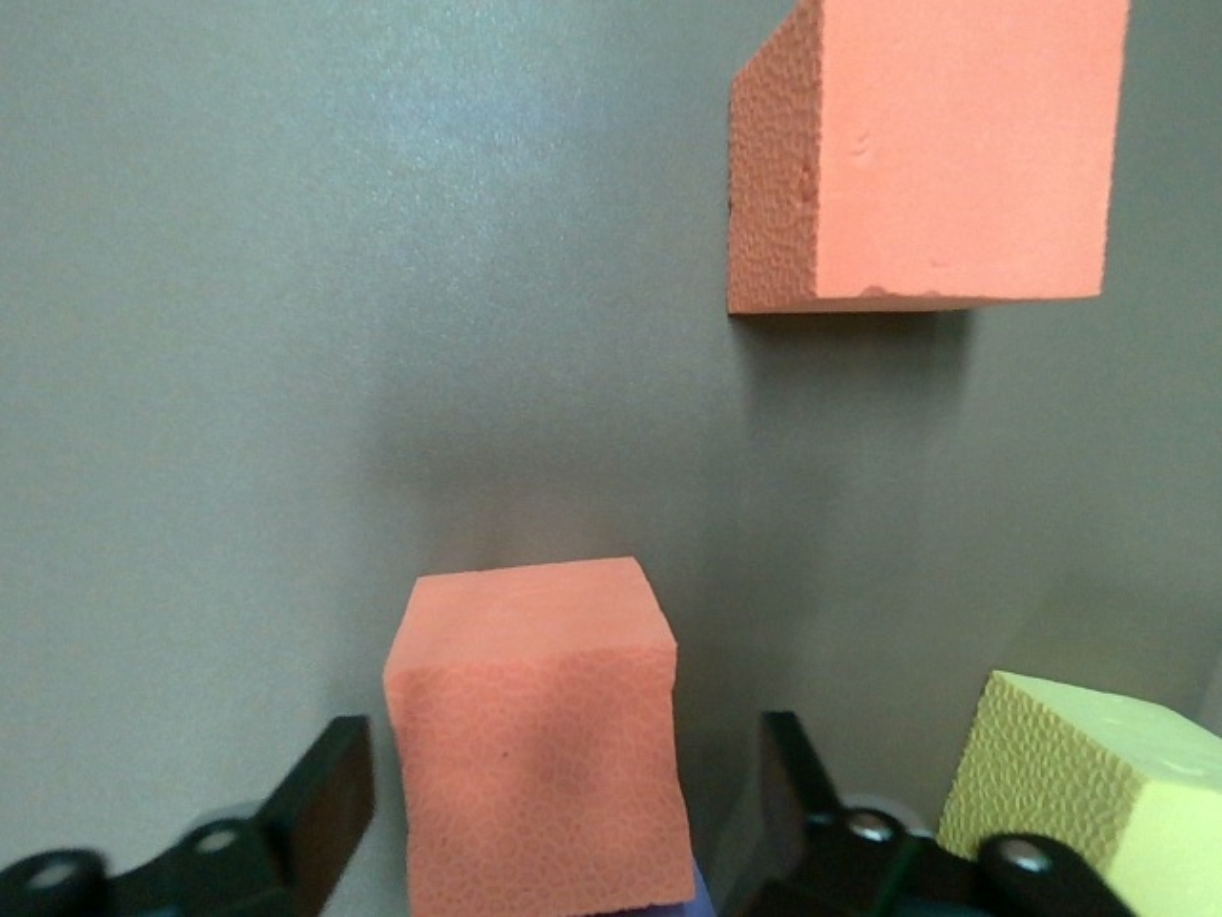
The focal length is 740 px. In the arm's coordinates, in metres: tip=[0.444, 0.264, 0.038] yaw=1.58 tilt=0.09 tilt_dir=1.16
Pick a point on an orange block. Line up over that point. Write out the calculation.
Orange block: at (541, 742)
Going straight down, the gripper lands at: (566, 730)
Offset right in the image ≈ -0.006 m
Offset up in the image ≈ 0.009 m
Image right, in the arm's axes = (cos(yaw), sin(yaw)) = (cos(1.58), sin(1.58)) = (-0.009, 1.000)
Image up, in the arm's axes = (-sin(yaw), cos(yaw)) = (-1.000, -0.009)
Move = offset right * image right + offset up * image up = -0.006 * (-0.009, 1.000) + 0.009 * (-1.000, -0.009) = (-0.009, -0.006) m
New position = tip + move = (0.444, 0.264) + (-0.009, -0.006) = (0.435, 0.258) m
Length of the move = sqrt((-0.009)^2 + (-0.006)^2) = 0.011 m
Lined up before the move (within 0.02 m)? 0.011 < 0.02, so yes
